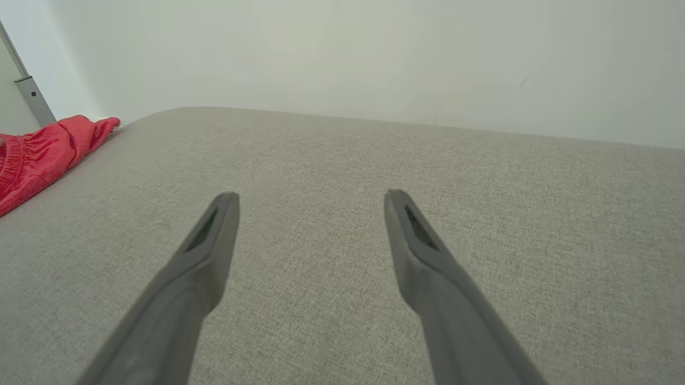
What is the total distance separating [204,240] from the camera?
9.0 centimetres

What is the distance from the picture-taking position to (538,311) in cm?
17.7

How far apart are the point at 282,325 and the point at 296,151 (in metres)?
0.20

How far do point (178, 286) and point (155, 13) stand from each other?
85.0 centimetres

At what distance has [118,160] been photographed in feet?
1.42

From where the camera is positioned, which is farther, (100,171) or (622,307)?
(100,171)

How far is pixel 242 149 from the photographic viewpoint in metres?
0.39

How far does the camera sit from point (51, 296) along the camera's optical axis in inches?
9.67

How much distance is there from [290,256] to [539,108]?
1.436ft

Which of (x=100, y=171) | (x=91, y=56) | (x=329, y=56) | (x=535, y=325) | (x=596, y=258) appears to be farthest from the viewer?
(x=91, y=56)

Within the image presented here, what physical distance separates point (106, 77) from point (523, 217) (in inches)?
41.79

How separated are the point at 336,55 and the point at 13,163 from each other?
0.47m

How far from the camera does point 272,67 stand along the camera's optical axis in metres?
0.67

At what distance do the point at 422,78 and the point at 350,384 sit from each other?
1.601 feet

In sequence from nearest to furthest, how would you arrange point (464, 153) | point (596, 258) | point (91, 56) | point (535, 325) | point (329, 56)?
point (535, 325), point (596, 258), point (464, 153), point (329, 56), point (91, 56)

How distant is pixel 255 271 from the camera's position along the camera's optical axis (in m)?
0.23

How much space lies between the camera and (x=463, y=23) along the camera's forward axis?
495 mm

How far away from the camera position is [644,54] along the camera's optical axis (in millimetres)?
426

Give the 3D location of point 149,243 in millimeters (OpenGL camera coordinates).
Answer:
(-148, -39, -272)

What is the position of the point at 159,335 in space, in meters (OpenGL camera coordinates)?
(-0.034, -0.026, -0.065)

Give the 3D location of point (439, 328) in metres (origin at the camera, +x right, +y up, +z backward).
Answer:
(0.019, -0.027, -0.074)

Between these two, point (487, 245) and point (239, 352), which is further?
point (487, 245)

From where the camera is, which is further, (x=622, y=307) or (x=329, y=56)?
(x=329, y=56)
